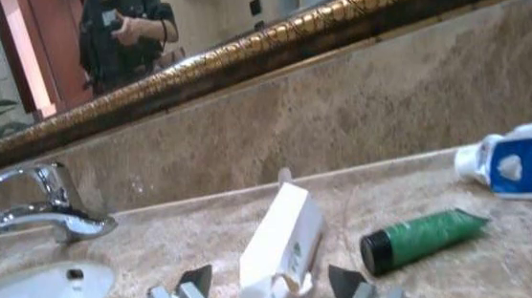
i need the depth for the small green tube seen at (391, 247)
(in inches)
9.7 inches
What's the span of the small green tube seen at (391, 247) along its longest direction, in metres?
0.094 metres
